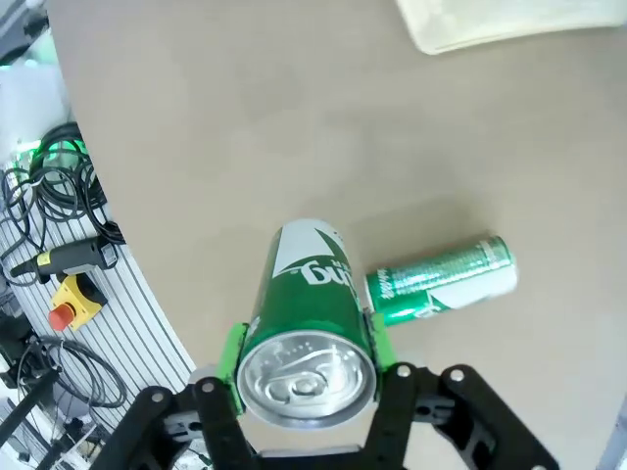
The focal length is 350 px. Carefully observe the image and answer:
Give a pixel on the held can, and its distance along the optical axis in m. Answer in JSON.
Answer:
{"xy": [309, 313], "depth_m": 0.127}

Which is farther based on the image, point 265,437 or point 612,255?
point 265,437

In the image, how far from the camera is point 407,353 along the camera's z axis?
356 mm

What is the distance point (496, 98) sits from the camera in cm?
26.2

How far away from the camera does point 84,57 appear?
27.7 centimetres

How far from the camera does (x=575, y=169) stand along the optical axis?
0.891 feet

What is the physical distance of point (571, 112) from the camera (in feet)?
0.833

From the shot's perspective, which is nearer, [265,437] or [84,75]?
[84,75]

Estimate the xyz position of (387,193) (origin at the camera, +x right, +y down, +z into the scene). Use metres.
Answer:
(0.065, -0.042, 0.302)

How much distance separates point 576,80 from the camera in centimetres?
24.2

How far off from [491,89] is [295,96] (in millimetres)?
172

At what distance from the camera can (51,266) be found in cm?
47.5

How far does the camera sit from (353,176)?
300mm

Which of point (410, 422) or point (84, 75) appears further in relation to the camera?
point (84, 75)

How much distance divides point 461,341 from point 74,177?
54.4 cm

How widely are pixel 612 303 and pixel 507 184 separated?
0.227 meters

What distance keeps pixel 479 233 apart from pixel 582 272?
145 millimetres

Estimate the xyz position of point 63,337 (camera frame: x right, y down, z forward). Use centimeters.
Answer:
(-52.6, 20.1, 59.2)
